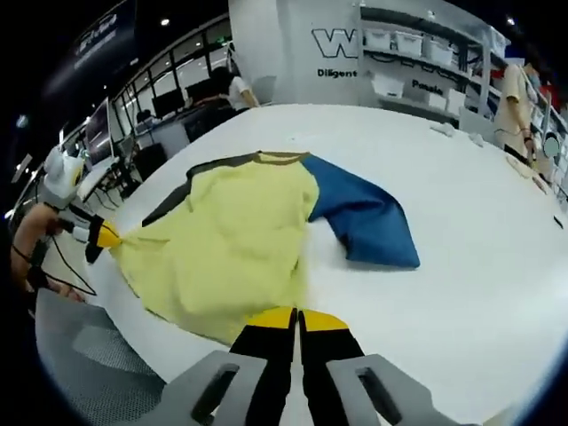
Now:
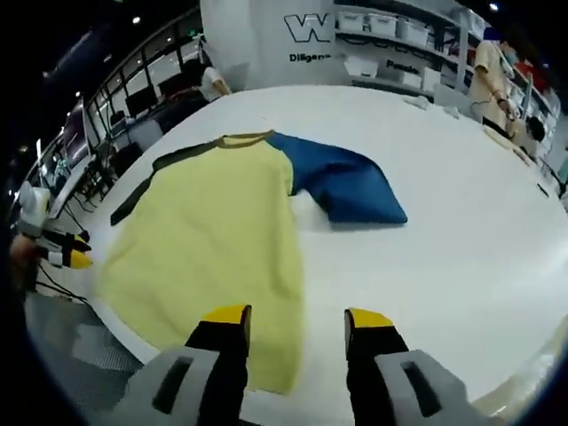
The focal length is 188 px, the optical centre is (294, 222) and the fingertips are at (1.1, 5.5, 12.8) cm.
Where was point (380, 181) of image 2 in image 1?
[400, 222]
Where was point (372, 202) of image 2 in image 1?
[390, 243]
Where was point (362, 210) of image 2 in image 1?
[379, 250]
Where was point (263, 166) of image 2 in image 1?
[294, 187]
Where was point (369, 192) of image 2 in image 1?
[388, 232]
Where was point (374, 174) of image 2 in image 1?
[396, 214]
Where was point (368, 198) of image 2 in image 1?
[387, 238]
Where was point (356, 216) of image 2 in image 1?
[373, 257]
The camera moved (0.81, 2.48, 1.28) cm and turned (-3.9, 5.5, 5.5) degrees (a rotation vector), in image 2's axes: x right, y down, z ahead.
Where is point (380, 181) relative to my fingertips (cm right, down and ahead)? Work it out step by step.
In image 1: (400, 222)
Lens distortion: too large to triangulate
Depth by eye ≈ 24.2 cm
Right of the camera ≈ 12.2 cm
Down from the camera ≈ -5.8 cm
Offset = (right, down, depth) − fingertips = (12.2, -5.8, 24.2) − (1.1, 5.5, 12.8) = (11.1, -11.3, 11.4) cm
Between the fingers? no
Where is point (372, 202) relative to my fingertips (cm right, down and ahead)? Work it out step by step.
In image 1: (390, 243)
Lens distortion: too large to triangulate
Depth by eye ≈ 21.4 cm
Right of the camera ≈ 9.5 cm
Down from the camera ≈ -2.4 cm
Offset = (right, down, depth) − fingertips = (9.5, -2.4, 21.4) − (1.1, 5.5, 12.8) = (8.4, -7.9, 8.6) cm
Between the fingers? no
